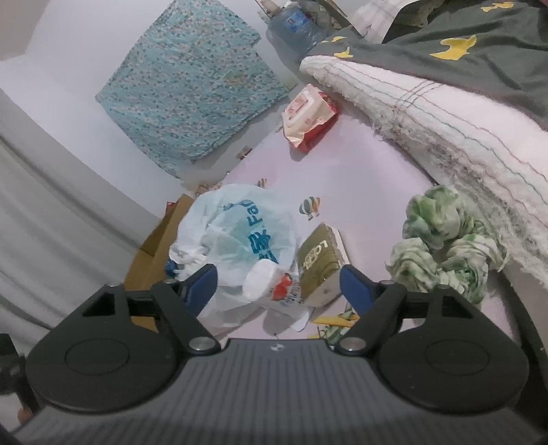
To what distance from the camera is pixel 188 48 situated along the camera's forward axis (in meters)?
1.60

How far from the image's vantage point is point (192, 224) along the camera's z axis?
376 millimetres

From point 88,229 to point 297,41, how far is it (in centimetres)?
200.1

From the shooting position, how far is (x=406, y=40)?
331 mm

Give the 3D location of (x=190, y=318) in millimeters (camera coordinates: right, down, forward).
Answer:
(-26, 33, 69)

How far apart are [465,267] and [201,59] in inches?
81.04

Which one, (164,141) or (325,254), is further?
(164,141)

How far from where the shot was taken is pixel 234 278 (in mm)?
306

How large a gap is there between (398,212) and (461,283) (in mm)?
112

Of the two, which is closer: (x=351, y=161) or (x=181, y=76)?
(x=351, y=161)

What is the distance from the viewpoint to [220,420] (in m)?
0.03

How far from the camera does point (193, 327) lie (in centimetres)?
6.4

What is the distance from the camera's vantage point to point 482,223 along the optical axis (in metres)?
0.14

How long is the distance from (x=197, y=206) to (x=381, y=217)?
285 millimetres

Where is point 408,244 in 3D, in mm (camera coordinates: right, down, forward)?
(83, 23, 145)

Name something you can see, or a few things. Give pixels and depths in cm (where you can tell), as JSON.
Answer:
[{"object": "crumpled green-and-white cloth", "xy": [442, 240], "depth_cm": 14.1}, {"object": "bag", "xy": [240, 233], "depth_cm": 32.3}, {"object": "white-capped bottle", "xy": [264, 281], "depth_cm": 24.6}, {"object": "folded white blanket", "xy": [445, 120], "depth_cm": 18.1}, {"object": "red wipes pack", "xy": [308, 116], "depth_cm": 46.3}, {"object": "dark green quilt", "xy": [480, 51]}]

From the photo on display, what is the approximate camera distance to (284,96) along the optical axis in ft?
6.20

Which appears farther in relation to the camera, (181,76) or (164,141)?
(164,141)
